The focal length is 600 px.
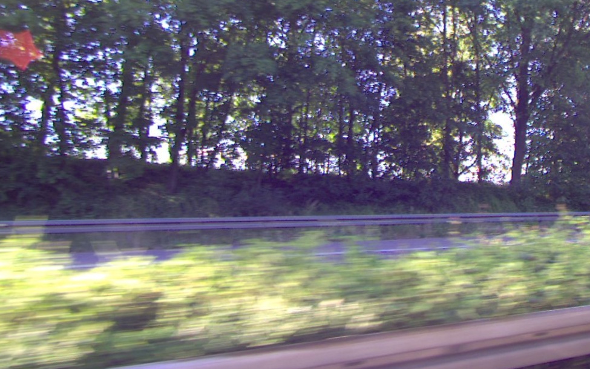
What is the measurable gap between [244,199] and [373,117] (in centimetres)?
655

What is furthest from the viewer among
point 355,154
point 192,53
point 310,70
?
point 355,154

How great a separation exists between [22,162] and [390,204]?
13403mm

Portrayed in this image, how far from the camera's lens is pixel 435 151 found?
2563 centimetres

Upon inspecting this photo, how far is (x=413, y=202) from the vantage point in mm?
24737

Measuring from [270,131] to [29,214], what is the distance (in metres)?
7.89

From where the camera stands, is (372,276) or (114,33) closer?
(372,276)

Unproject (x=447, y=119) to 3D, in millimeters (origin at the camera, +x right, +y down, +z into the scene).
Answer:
(6183, -2531, 23703)

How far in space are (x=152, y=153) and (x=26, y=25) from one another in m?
5.75

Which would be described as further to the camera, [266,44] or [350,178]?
[350,178]

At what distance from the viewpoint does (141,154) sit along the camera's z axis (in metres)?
23.0

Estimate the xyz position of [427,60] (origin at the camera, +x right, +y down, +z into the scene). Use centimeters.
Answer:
(488, -436, 2156)

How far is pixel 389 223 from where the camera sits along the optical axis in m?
19.9

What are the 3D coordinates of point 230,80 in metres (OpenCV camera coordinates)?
(-2.03, -3.16, 19.11)

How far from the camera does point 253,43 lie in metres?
16.9

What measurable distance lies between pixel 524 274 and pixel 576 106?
1157 inches

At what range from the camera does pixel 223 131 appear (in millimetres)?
21368

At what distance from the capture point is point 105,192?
19.7m

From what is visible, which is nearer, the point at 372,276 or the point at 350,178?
the point at 372,276

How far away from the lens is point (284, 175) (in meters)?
24.7

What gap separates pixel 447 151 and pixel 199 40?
40.6 ft

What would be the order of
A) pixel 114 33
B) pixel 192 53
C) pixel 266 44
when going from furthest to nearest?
pixel 192 53 > pixel 266 44 > pixel 114 33

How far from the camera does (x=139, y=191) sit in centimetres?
1990
